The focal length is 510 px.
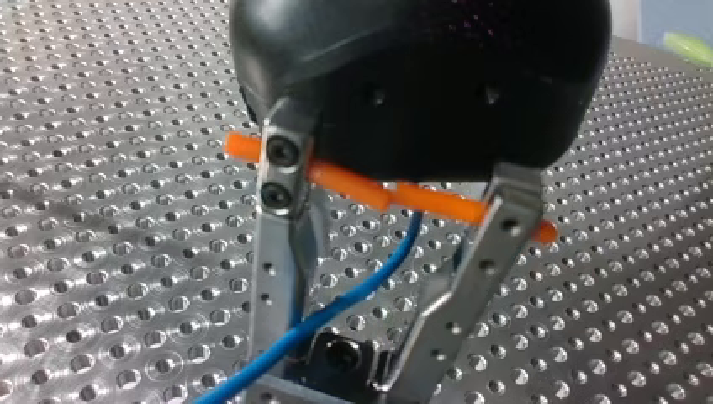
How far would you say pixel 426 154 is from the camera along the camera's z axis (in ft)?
0.291

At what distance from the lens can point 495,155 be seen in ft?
0.292

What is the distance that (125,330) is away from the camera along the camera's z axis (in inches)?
8.72

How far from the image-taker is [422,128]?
0.279 feet

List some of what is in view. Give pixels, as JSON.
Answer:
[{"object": "orange rod", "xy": [379, 191]}]

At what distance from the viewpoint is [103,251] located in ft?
0.819

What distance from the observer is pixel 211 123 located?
342 millimetres

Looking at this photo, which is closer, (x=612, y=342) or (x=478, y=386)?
(x=478, y=386)

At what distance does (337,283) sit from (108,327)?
4.17 inches

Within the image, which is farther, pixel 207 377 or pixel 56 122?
pixel 56 122

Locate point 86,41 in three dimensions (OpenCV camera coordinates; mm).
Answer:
(-209, -134, 389)

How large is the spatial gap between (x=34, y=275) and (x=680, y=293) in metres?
0.347

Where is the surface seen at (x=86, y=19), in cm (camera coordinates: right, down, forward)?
(-22.2, -16.0, 41.3)

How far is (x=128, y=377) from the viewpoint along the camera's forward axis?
0.207 metres

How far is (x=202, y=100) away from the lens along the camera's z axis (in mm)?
360

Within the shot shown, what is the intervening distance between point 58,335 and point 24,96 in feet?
0.620

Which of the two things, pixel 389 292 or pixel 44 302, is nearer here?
pixel 44 302

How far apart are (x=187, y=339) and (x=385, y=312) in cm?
9.4
